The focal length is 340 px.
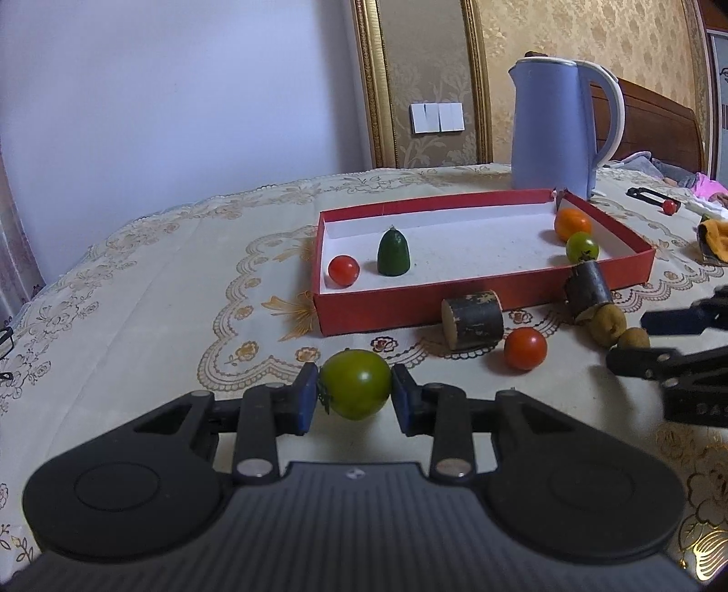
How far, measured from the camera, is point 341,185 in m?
0.620

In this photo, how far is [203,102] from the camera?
2.610 ft

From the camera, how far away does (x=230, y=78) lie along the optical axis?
2.577 feet

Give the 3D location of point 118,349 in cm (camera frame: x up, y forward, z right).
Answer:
(-5.6, 25.0, -21.5)

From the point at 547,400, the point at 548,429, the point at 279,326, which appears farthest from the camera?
the point at 279,326

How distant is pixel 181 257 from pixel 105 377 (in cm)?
23.2

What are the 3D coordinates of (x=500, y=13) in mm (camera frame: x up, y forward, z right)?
(958, 809, 504)

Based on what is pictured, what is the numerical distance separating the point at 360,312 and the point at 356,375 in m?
0.095

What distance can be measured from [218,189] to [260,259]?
26.61 inches

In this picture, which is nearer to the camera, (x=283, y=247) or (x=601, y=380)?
(x=601, y=380)

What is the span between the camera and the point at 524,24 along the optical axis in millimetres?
841

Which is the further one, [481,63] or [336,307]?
[481,63]

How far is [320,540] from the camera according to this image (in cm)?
4.3

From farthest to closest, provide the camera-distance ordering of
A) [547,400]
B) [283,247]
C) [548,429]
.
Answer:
[283,247] → [547,400] → [548,429]

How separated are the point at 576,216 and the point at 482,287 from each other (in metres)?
0.184

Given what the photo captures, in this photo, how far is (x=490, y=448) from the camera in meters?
0.141

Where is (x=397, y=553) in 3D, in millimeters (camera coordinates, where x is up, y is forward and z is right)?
(-41, 40, 7)

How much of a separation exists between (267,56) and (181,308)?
84.0cm

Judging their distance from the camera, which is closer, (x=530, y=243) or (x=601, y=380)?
(x=601, y=380)

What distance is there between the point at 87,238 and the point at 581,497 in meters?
1.234

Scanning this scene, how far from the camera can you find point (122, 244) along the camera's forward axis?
523 mm

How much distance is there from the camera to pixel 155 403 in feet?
0.635

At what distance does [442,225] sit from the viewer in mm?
385
